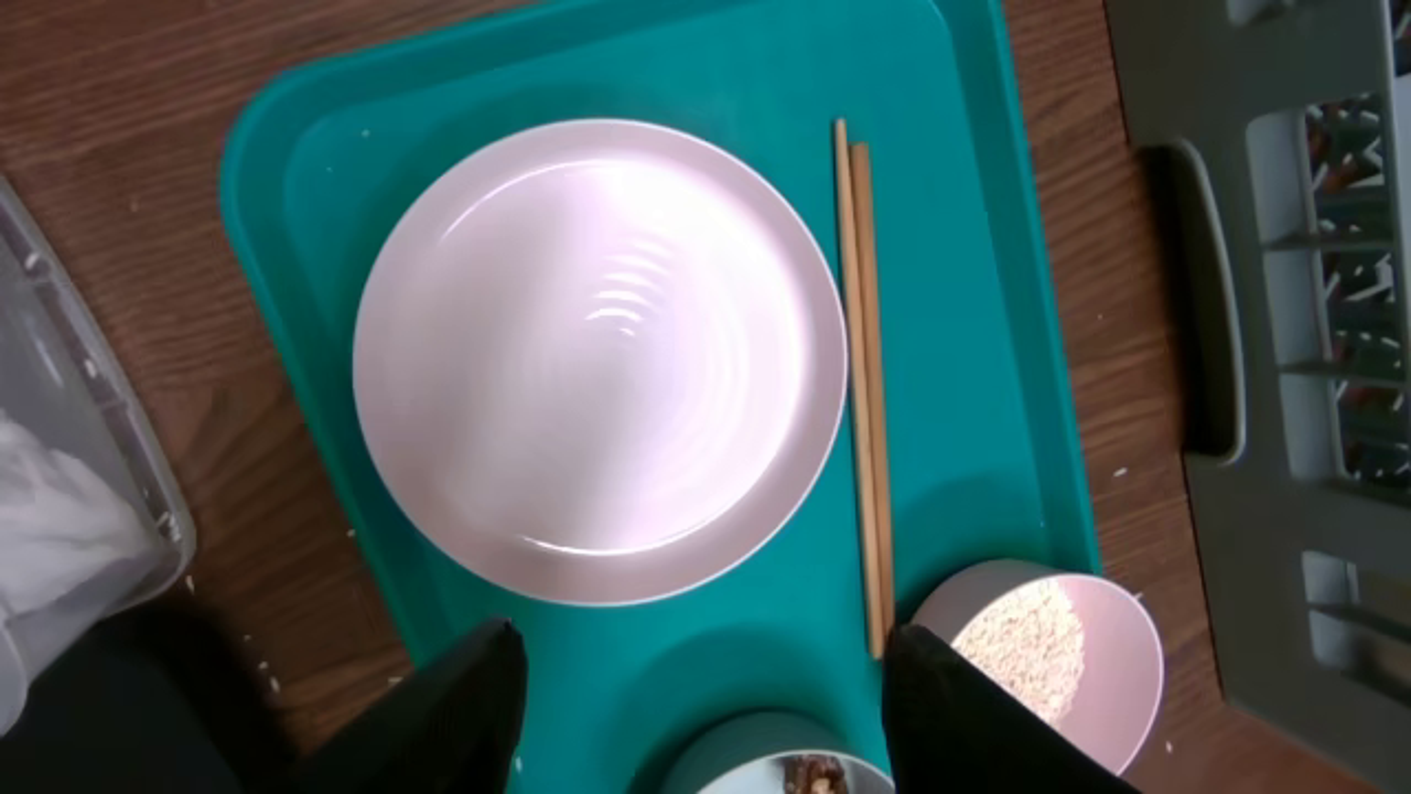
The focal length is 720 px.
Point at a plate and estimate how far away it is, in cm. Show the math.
Pixel: (600, 345)
Edges: (353, 361), (845, 361)
Span in the image = 845 - 353 = 492 px
True span ≈ 18.8 cm
Distance = focal length · true span / span in the image = 720 · 18.8 / 492 = 27.5 cm
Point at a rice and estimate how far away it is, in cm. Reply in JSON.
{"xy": [1021, 640], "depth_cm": 34.2}
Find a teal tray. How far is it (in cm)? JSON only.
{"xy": [737, 69], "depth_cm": 28.2}
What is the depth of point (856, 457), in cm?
32.0
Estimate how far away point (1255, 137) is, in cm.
27.2
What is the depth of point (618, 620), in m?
0.314
